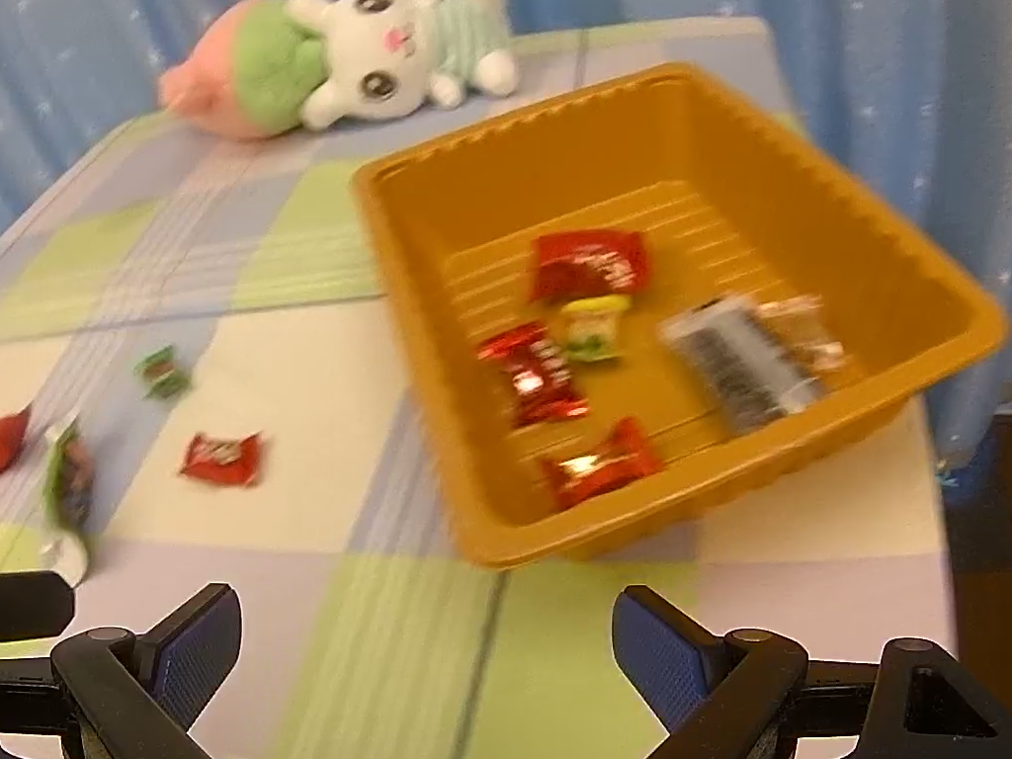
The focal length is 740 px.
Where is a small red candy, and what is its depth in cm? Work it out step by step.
Location: (530, 358)
Opposite edges: (513, 389), (566, 361)
Span in pixels = sqrt((566 - 513)**2 + (389 - 361)**2) = 60 px
True span ~ 2.7 cm
Distance from the camera = focal length * true span / span in pixels = 740 * 2.7 / 60 = 33.3 cm
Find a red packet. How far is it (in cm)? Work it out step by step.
Location: (624, 456)
Opposite edges: (550, 483), (647, 441)
Span in pixels = sqrt((647 - 550)**2 + (483 - 441)**2) = 106 px
True span ~ 4.3 cm
Distance from the camera = focal length * true span / span in pixels = 740 * 4.3 / 106 = 30.0 cm
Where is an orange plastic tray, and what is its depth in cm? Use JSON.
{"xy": [662, 153], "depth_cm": 40.8}
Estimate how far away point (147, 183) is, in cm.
68.0
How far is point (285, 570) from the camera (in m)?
0.318
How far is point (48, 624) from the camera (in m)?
0.185
